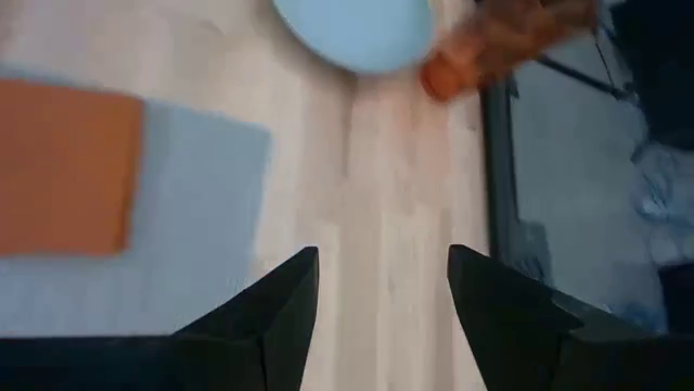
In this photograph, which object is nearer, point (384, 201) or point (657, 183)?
point (384, 201)

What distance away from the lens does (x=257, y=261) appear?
295 millimetres

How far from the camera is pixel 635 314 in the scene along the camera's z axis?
1.84 meters

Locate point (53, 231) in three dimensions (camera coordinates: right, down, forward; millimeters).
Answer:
(-196, 23, 230)

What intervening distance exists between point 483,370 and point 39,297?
28.1 cm

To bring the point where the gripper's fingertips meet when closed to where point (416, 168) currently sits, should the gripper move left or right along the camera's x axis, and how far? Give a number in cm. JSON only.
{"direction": "right", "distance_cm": 6.4}

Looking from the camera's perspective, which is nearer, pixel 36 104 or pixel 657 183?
pixel 36 104

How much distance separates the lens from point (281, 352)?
0.07 meters

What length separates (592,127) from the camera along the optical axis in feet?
6.79

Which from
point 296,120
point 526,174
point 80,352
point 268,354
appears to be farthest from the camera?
point 526,174

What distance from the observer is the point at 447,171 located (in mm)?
405

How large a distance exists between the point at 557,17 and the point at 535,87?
6.119 feet

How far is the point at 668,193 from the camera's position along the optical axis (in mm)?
2256

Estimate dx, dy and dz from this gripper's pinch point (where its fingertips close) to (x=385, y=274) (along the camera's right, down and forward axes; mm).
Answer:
(25, 57, 234)

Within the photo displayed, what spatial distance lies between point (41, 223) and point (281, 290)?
0.801ft

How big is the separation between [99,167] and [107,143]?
1.9cm

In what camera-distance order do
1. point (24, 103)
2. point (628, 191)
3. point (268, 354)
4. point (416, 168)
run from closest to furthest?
point (268, 354) → point (24, 103) → point (416, 168) → point (628, 191)

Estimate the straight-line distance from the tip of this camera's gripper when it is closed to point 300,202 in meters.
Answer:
0.22

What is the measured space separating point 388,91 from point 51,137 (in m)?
0.30

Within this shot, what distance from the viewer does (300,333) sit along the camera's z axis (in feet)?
0.27

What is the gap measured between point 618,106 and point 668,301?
1.21 metres

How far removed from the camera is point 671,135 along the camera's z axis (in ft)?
7.34

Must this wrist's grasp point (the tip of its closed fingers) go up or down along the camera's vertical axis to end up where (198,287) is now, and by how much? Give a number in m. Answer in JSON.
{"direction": "down", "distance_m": 0.052}

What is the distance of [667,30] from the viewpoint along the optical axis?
2.10 meters

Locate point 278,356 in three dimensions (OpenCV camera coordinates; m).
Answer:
(-0.013, 0.030, 0.066)

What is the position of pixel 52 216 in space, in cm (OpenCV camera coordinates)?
(-19.8, 1.3, 23.2)

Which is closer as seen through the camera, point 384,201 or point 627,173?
point 384,201
